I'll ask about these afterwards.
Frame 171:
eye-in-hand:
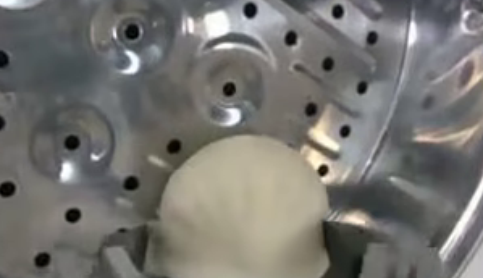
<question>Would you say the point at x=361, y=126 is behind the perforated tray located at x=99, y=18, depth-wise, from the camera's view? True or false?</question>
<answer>True</answer>
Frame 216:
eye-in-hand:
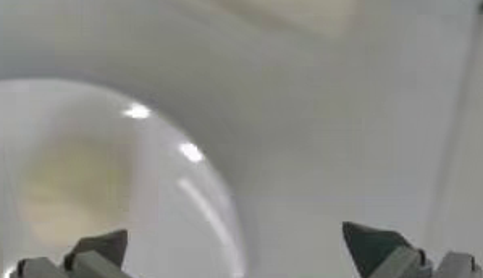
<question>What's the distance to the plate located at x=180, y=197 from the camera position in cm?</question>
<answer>42.0</answer>
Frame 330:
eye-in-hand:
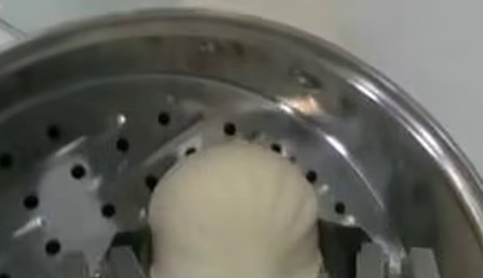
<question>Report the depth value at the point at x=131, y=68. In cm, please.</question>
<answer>25.7</answer>
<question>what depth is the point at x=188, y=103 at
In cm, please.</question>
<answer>27.4</answer>
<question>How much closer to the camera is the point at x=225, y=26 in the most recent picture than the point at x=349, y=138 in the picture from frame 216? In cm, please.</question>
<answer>28.5</answer>
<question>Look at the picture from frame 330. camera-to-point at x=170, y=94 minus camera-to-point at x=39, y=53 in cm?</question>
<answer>8.2</answer>
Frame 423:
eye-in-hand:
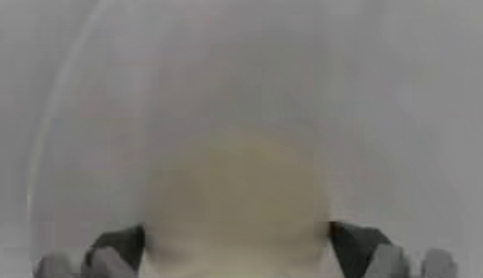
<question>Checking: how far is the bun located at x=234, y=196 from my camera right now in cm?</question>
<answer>25.8</answer>
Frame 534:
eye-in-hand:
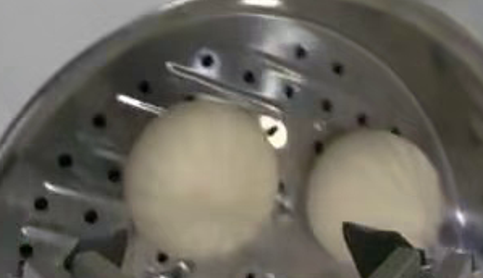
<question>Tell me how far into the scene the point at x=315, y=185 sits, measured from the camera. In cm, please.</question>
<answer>28.7</answer>
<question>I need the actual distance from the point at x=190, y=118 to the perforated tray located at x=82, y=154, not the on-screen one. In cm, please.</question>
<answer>5.6</answer>
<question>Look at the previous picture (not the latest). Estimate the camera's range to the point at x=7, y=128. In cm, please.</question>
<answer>22.4</answer>
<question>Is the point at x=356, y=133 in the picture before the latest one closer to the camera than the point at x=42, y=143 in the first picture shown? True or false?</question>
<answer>False</answer>
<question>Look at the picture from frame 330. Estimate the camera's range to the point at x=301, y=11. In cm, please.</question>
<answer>47.2</answer>
